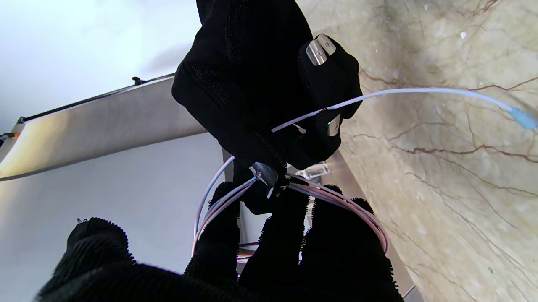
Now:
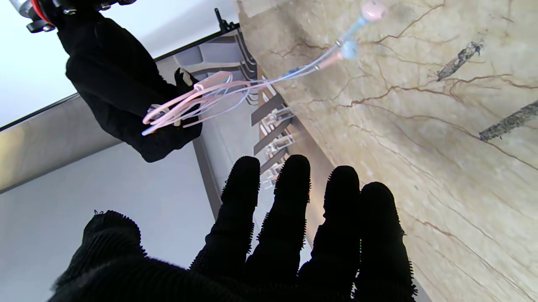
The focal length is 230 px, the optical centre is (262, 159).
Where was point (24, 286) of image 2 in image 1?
[36, 272]
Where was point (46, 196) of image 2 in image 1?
[74, 184]
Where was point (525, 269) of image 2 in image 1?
out of view
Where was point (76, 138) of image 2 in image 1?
[113, 132]
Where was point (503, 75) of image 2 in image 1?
out of view
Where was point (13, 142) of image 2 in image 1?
[56, 126]
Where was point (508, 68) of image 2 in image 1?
out of view
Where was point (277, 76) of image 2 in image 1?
hidden
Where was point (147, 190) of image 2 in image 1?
[170, 197]
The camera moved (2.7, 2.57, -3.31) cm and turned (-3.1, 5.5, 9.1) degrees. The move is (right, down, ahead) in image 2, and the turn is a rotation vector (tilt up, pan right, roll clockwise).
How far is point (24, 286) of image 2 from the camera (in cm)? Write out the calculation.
Same point in image 1: (36, 272)
Lens distortion: too large to triangulate
Depth by eye ≈ 53.8 cm
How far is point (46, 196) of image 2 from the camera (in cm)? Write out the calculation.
Same point in image 1: (74, 184)
Lens distortion: small
Corrected for the turn = (74, 184) rotated by (3.1, -5.5, -9.1) degrees = (42, 207)
Parallax in y = 207 - 196 = 11 px
Pixels from centre = 207 - 159 = 48 px
Depth = (focal length * move down - pixels from centre * move ahead) / parallax = (230 * 2.57 - 48 * (-3.31)) / 11 = (591.1 - (-158.88)) / 11 = 749.98 / 11 = 68.2 cm
